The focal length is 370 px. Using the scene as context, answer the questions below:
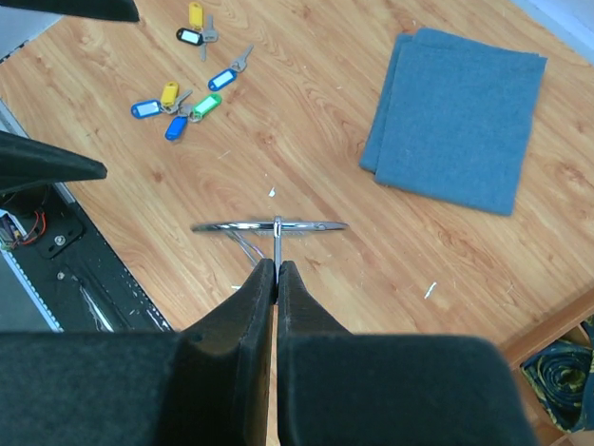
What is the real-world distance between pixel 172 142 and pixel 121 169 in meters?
0.088

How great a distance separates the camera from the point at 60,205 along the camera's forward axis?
0.541m

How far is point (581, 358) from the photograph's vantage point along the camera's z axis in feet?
1.366

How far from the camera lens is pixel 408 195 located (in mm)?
519

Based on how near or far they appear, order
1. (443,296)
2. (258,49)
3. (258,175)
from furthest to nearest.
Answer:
1. (258,49)
2. (258,175)
3. (443,296)

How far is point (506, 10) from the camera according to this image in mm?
568

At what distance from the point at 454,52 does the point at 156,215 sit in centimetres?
49.4

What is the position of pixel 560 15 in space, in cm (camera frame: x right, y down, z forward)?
(39.7, -31.2, 55.4)

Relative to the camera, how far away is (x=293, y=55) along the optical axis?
57.7 centimetres

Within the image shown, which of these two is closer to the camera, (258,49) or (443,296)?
(443,296)

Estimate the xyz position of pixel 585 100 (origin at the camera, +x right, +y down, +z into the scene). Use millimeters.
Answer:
(417, -177, 531)

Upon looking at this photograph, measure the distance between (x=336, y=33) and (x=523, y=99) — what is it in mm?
290

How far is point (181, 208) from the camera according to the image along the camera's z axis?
1.760 feet

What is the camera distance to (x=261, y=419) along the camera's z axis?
7.8 cm

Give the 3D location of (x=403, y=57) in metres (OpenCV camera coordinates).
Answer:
(0.157, -0.244, 0.543)

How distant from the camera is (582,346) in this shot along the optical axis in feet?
1.395

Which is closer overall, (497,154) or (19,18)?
(497,154)

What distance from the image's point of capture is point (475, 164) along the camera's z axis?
50.5cm

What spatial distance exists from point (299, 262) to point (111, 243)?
0.275 meters

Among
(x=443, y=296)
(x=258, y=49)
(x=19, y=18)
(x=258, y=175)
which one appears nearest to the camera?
(x=443, y=296)

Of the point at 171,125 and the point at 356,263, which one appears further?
the point at 171,125

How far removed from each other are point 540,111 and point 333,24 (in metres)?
0.337

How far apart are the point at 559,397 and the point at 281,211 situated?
39.6 centimetres
